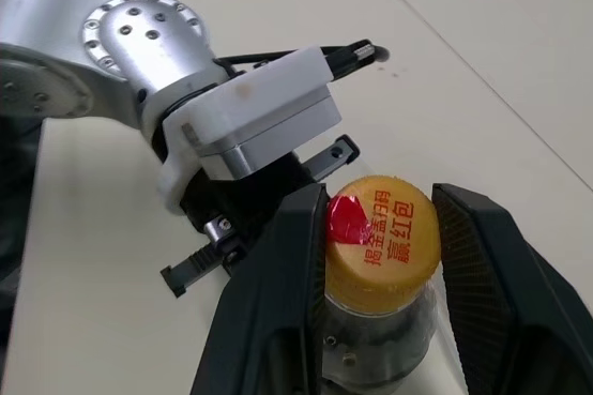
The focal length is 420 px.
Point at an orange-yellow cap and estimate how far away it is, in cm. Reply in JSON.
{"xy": [375, 277], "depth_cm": 8.5}
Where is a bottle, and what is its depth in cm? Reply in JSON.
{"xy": [383, 254], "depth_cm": 8.7}
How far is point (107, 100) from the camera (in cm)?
19.6
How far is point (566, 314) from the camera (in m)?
0.061
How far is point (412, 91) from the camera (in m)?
0.383
